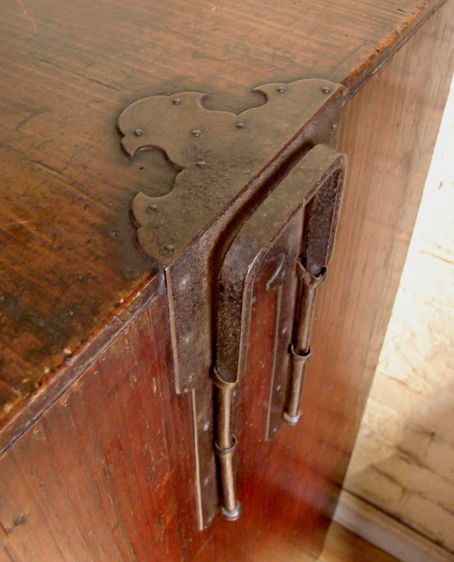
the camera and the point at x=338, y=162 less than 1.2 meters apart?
yes
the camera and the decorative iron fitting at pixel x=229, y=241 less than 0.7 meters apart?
yes
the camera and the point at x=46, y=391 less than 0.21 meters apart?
no
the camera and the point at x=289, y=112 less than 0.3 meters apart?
no
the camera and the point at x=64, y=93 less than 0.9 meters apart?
yes
